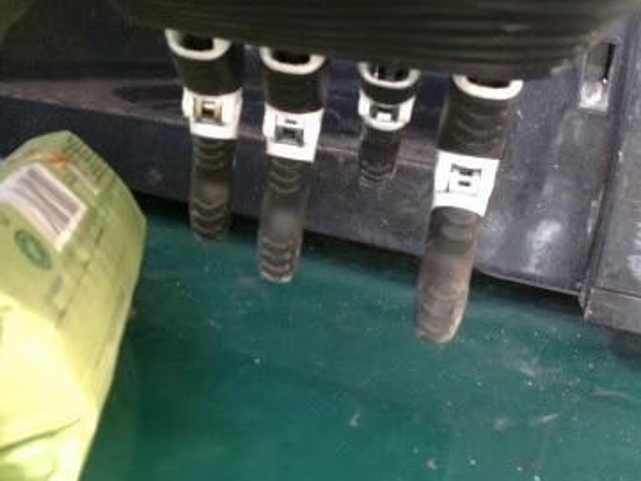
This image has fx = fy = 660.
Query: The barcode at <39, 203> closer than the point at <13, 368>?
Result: No
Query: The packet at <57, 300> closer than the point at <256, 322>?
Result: Yes
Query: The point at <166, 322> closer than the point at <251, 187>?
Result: Yes
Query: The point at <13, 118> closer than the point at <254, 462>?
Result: No
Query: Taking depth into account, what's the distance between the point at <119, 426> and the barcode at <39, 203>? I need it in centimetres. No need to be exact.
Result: 5 centimeters
